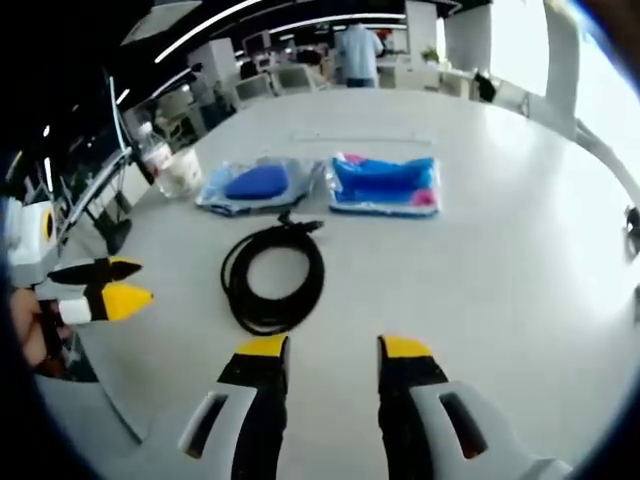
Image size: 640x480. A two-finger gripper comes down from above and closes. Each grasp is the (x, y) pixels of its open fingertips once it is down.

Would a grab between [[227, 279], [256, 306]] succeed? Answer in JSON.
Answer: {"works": false, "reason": "too_narrow"}

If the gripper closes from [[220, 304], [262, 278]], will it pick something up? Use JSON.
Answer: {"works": true}

